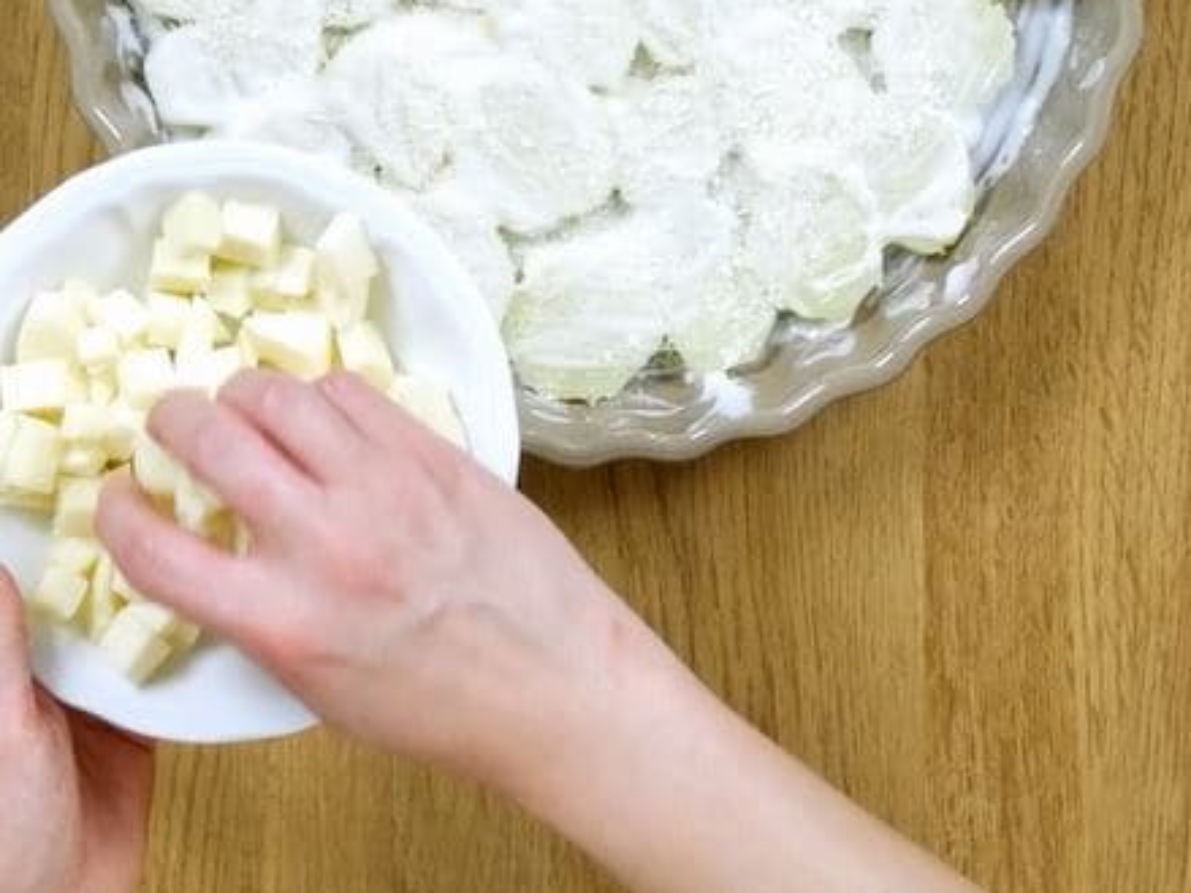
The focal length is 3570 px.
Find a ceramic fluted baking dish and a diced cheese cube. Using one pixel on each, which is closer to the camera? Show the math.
Ceramic fluted baking dish: pixel (1045, 23), depth ~ 93.8 cm
Diced cheese cube: pixel (345, 270), depth ~ 83.5 cm
Comparison: 83.5 < 93.8
Answer: diced cheese cube
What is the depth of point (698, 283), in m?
0.92
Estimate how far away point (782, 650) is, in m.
0.96
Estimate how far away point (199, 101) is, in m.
0.90
